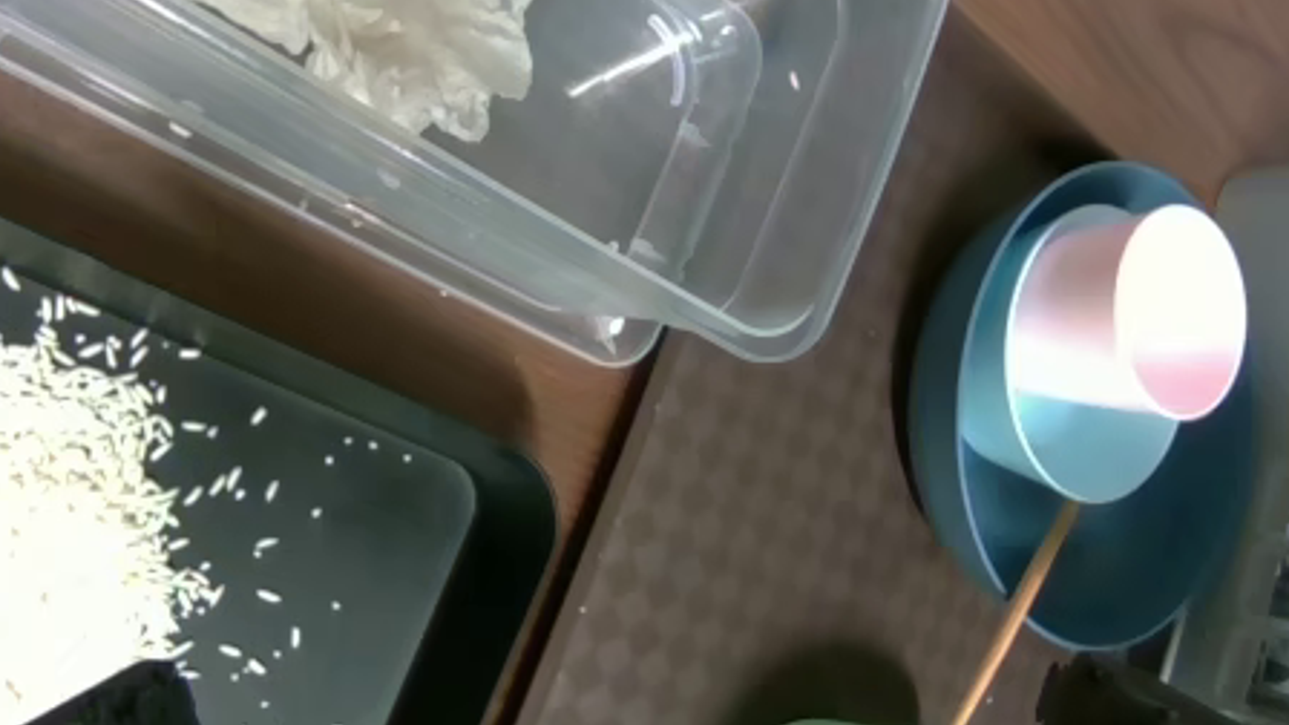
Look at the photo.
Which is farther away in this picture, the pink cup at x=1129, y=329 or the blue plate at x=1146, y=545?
the blue plate
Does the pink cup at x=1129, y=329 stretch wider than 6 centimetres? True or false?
true
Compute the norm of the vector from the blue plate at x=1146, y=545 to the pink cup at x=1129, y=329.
157 millimetres
